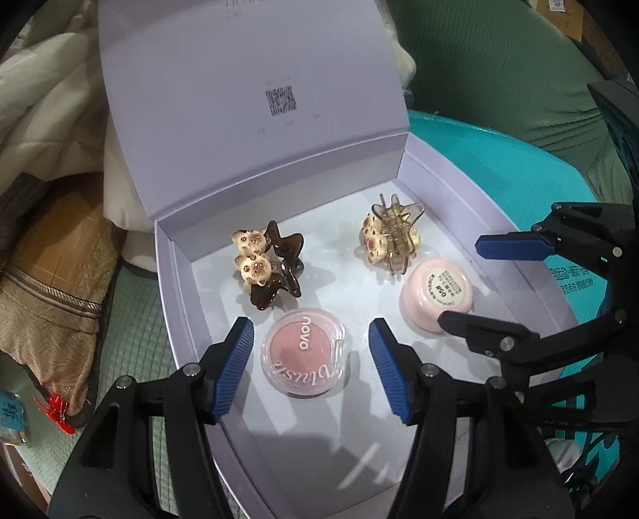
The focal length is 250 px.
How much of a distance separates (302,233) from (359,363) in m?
0.107

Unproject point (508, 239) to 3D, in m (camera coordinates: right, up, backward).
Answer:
(0.122, 0.010, -0.116)

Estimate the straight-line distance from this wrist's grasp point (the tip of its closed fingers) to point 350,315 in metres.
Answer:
0.038

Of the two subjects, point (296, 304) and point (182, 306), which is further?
point (296, 304)

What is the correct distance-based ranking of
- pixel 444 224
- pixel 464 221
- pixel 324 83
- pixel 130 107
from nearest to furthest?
1. pixel 130 107
2. pixel 324 83
3. pixel 464 221
4. pixel 444 224

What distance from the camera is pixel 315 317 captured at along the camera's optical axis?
0.490 feet

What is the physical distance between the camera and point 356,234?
19.3cm

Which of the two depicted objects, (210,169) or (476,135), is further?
(476,135)

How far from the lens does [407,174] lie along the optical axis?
21.1cm

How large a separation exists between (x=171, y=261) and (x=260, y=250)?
0.204 feet

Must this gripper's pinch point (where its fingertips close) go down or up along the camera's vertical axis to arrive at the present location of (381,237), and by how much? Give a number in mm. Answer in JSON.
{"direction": "up", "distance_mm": 47}

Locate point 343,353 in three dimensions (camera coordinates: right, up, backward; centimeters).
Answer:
(2.0, -6.1, -14.5)

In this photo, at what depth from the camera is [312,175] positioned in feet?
0.584

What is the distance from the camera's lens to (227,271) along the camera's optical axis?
0.178m

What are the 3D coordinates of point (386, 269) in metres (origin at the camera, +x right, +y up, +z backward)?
(0.055, -0.010, -0.176)

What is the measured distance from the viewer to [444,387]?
0.211 feet

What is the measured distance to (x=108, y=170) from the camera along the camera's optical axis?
0.128m

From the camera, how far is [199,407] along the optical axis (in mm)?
63

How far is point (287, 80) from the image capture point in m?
0.133

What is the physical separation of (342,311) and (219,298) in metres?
0.088

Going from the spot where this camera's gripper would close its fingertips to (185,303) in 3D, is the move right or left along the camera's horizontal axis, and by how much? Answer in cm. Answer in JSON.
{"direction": "left", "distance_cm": 7.8}

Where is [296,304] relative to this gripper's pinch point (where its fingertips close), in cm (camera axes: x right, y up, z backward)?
(-1.1, 0.2, -3.4)

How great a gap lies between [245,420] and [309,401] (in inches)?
1.66

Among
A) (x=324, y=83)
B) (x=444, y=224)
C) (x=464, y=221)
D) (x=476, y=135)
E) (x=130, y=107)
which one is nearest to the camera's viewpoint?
(x=130, y=107)

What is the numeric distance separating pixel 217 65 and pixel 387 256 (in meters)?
0.175

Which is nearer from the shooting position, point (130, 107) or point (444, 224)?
point (130, 107)

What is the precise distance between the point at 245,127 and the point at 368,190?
12.6 cm
